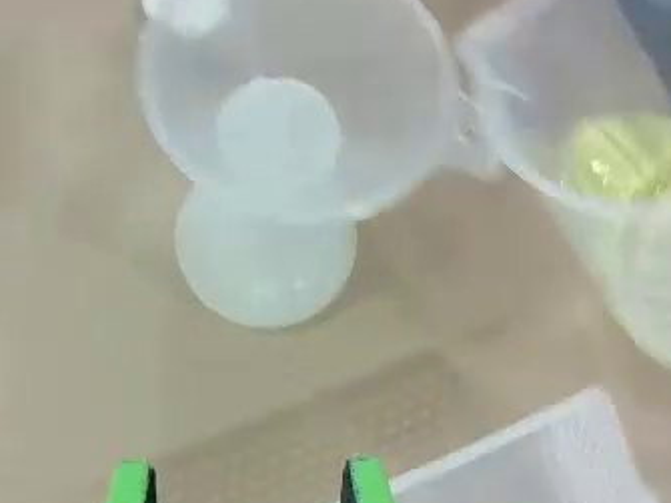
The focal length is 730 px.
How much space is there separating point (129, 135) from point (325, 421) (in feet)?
0.697

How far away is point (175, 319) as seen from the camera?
411mm

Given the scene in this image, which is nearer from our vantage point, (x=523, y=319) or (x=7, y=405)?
(x=7, y=405)

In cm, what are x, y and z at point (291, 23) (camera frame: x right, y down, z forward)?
(-1.4, -8.3, 25.4)

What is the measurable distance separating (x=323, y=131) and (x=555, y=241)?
237mm

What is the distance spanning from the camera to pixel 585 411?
35.9cm

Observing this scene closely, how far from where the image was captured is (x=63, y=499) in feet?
1.235

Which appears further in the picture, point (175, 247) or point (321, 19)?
point (175, 247)

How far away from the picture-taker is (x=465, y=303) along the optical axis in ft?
1.428

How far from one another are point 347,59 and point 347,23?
1.4 cm

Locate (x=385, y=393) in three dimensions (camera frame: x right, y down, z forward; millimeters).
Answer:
(30, 82, 415)

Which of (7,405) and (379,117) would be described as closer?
(379,117)

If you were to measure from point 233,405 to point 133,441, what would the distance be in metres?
0.061

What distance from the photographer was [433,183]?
452 millimetres

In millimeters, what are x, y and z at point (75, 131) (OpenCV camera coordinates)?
(-162, -78, 433)

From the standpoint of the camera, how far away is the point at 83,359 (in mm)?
399

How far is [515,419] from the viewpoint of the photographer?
0.421 metres

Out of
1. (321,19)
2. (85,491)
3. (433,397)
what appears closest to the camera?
(321,19)

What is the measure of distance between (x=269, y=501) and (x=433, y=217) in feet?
0.645

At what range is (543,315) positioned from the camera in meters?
0.440

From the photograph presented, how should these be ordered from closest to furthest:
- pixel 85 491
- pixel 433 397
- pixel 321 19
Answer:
pixel 321 19, pixel 85 491, pixel 433 397

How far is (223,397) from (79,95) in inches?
8.42

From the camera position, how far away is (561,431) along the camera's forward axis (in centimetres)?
42.3
